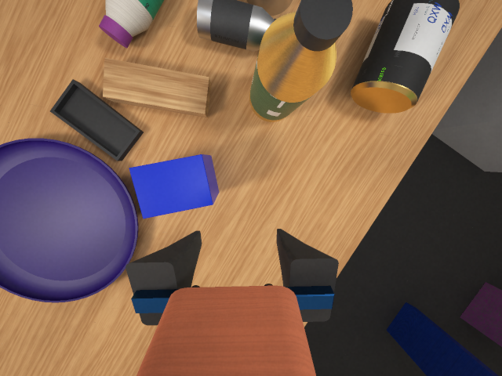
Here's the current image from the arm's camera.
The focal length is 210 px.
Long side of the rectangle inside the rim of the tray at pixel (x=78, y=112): 88 mm
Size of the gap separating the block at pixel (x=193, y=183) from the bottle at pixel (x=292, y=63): 82 mm
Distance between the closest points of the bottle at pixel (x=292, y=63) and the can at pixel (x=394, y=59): 64 mm
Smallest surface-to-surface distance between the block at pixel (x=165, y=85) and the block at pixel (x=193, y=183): 50 mm
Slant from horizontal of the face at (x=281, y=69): 61 degrees
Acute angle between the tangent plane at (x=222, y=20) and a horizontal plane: 29 degrees
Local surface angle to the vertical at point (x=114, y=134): 90 degrees
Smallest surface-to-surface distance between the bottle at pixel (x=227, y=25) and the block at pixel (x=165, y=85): 44 mm
